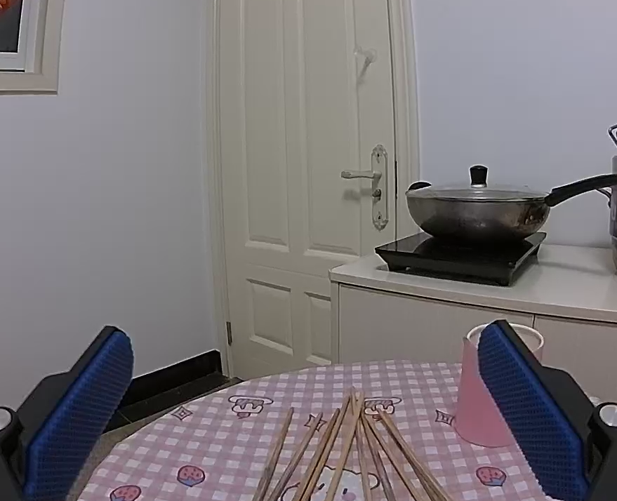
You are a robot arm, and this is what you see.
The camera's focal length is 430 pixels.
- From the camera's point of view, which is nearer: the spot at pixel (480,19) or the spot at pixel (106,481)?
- The spot at pixel (106,481).
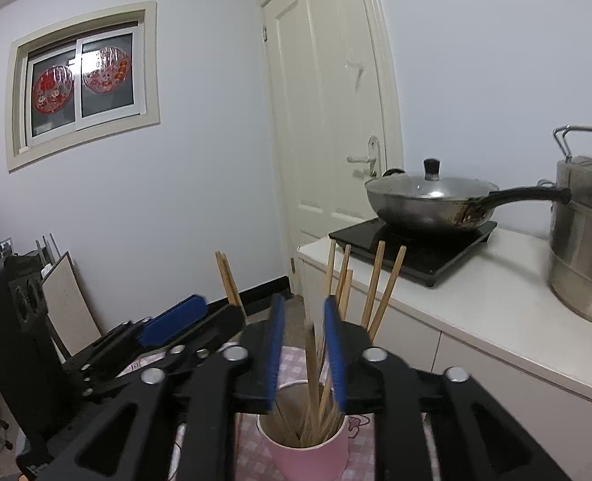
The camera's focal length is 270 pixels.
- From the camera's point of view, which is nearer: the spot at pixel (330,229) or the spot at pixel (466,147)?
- The spot at pixel (466,147).
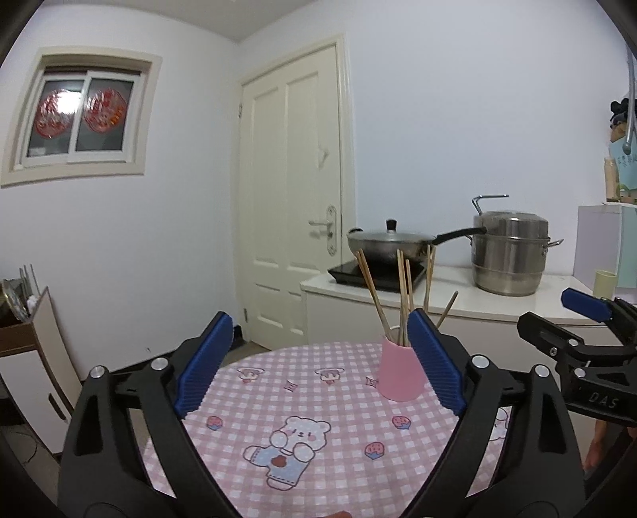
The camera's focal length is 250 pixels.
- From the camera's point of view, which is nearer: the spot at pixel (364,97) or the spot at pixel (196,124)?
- The spot at pixel (364,97).
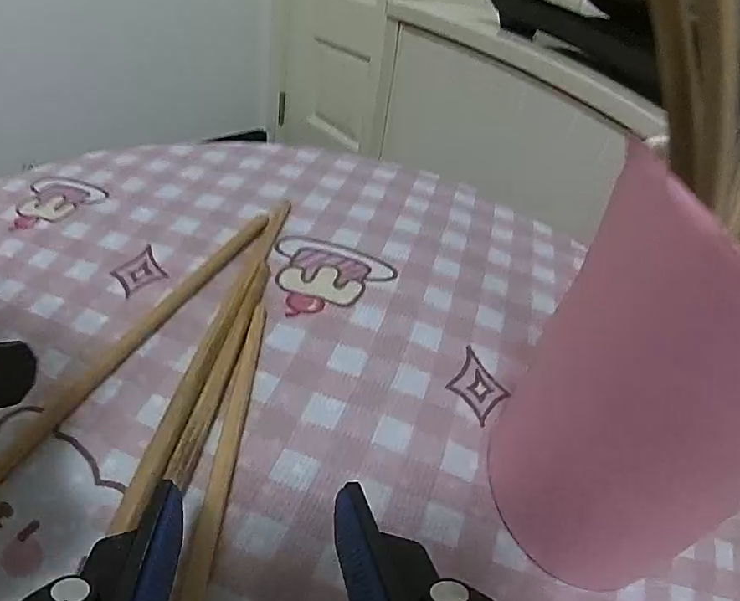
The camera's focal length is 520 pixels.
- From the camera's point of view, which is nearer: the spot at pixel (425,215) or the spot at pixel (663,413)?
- The spot at pixel (663,413).
